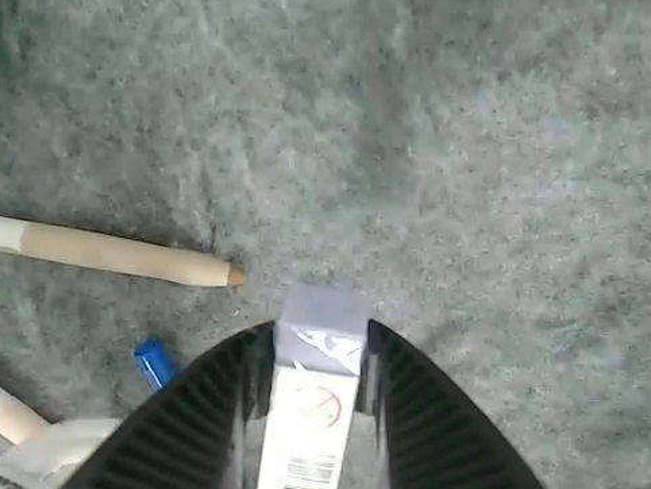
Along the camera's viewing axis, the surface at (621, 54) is 6.5 inches out.
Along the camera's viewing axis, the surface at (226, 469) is 3.6 inches out.
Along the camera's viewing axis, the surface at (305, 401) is 4.8 inches out.
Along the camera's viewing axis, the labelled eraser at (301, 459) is 5.0 inches out.
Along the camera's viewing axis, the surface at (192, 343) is 8.3 inches out.
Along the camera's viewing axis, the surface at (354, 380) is 4.7 inches out.
